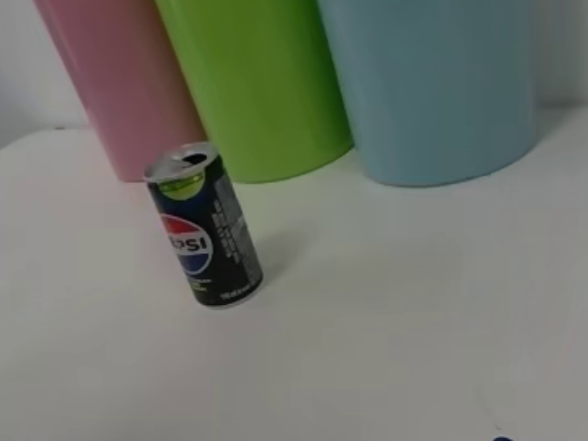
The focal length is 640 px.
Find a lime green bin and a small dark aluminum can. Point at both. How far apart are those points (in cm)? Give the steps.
Lime green bin: pixel (241, 37), depth ≈ 52.6 cm
Small dark aluminum can: pixel (204, 225), depth ≈ 40.9 cm
Difference in the image plane ≈ 16.8 cm
Depth difference = 52.6 − 40.9 = 11.7 cm
Total distance = √(difference in the image plane² + depth difference²) = √(16.8² + 11.7²) = 20.5 cm
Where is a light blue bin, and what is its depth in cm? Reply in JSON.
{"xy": [427, 2], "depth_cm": 42.4}
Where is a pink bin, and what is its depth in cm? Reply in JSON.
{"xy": [117, 62], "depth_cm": 63.1}
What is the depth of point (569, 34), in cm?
51.6
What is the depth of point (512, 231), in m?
0.41
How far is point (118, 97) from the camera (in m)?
0.65
